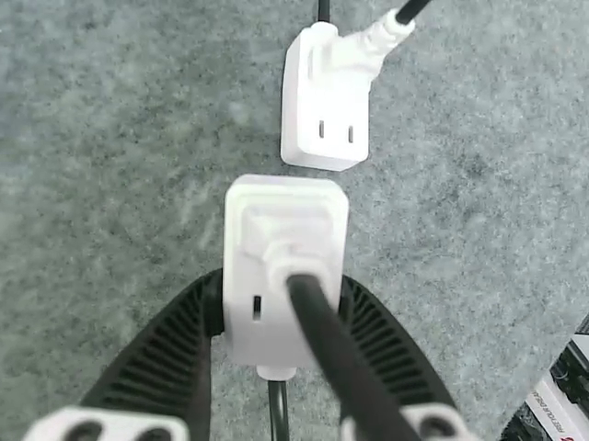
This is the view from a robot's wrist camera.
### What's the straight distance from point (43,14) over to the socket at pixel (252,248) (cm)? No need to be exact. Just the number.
11

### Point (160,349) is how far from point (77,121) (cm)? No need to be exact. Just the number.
9

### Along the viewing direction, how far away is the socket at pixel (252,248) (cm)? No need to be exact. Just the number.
10

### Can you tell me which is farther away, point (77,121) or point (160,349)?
point (77,121)

